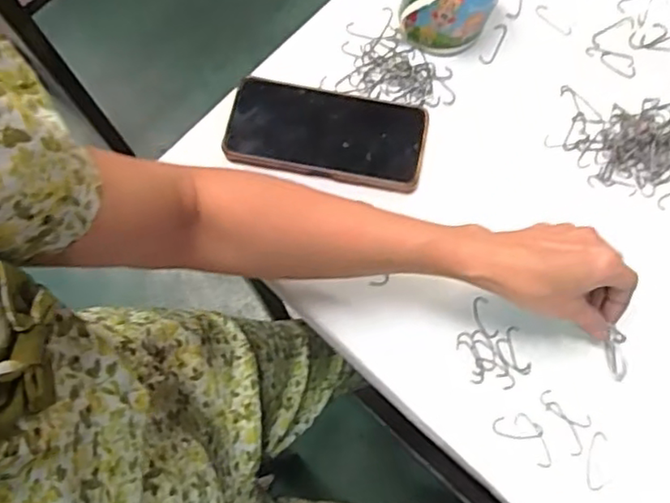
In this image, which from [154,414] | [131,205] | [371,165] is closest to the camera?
[131,205]

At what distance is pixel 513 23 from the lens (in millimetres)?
571

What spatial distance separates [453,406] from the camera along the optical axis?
1.557ft

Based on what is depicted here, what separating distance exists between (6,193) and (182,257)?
0.562 feet

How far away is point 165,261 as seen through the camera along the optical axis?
413 mm

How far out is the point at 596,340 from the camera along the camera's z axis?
48.4 centimetres

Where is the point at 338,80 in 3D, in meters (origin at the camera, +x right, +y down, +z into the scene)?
(0.003, -0.155, 0.556)

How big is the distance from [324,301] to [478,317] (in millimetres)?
124

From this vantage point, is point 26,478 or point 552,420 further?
point 552,420

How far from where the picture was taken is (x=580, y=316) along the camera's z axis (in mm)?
446

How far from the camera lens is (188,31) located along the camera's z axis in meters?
1.617

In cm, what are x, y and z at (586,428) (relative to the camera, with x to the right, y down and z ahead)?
(18.9, 13.3, 46.4)

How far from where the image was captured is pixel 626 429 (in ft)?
1.517

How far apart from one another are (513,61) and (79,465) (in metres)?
0.474

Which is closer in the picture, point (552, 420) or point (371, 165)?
point (552, 420)

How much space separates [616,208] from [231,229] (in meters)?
0.329

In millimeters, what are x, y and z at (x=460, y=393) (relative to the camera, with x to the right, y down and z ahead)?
(97, 109, 477)

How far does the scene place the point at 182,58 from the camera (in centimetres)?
163.7

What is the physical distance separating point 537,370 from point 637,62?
0.991 ft

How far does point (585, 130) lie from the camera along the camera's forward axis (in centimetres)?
53.7

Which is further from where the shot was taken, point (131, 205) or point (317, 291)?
point (317, 291)

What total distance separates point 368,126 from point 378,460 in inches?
32.66

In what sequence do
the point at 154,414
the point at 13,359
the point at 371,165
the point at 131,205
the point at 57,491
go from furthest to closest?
the point at 371,165 > the point at 154,414 > the point at 131,205 > the point at 57,491 > the point at 13,359
